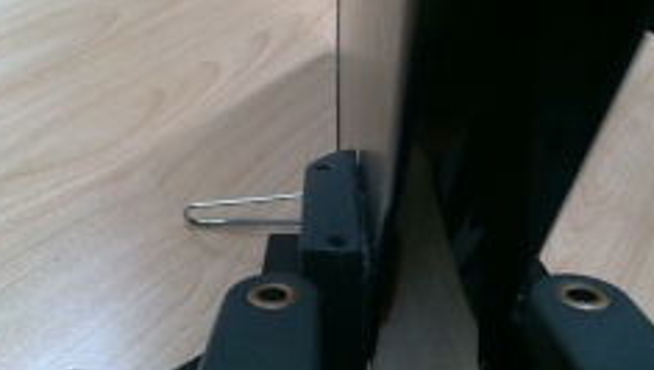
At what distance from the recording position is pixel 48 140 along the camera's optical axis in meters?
0.29

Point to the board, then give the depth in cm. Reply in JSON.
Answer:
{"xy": [427, 279], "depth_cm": 6.8}

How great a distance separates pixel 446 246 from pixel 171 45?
1.049ft

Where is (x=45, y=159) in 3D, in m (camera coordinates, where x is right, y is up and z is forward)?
(-0.131, 0.012, 0.281)

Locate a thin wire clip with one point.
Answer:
[240,207]

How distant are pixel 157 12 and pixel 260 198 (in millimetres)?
146

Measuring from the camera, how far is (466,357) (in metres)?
0.07

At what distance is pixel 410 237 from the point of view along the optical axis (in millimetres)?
65

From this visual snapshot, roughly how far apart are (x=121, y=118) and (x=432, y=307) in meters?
0.27

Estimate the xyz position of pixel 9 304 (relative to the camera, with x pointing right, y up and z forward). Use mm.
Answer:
(-125, -47, 237)

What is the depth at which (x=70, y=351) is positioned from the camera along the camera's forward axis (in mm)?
232

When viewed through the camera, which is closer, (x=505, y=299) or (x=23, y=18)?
(x=505, y=299)

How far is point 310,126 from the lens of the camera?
0.35 meters

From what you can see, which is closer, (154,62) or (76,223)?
(76,223)

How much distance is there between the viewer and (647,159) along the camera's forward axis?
43.0 centimetres

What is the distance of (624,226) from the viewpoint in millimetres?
379

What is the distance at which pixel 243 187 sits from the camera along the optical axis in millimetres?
306

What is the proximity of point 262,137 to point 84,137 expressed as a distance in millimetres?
91

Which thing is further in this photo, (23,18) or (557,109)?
(23,18)
